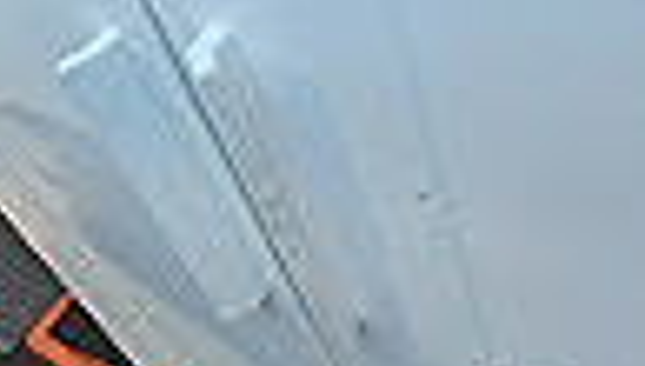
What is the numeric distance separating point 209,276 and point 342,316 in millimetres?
79

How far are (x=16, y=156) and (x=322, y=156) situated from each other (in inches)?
12.31

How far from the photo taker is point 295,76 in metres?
0.22

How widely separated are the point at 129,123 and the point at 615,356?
222 mm

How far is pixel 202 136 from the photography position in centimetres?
27.7

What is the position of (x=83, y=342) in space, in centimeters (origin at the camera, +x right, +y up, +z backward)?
(-63.2, -42.6, -148.6)

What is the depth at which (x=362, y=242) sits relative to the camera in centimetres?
28.3

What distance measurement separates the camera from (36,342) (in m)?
1.52

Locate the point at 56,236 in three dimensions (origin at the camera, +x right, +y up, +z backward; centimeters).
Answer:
(-25.7, -5.3, -53.4)

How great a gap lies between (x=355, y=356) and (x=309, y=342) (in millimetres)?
36

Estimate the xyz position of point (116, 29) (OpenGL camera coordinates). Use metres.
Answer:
(-0.095, 0.071, -0.253)

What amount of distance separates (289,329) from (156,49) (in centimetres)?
22.0

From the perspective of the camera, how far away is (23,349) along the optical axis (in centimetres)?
154.2

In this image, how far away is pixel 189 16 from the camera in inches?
8.94

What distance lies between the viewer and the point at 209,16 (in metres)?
0.22

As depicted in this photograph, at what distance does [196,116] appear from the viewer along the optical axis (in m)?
0.27

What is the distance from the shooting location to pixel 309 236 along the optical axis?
297 millimetres
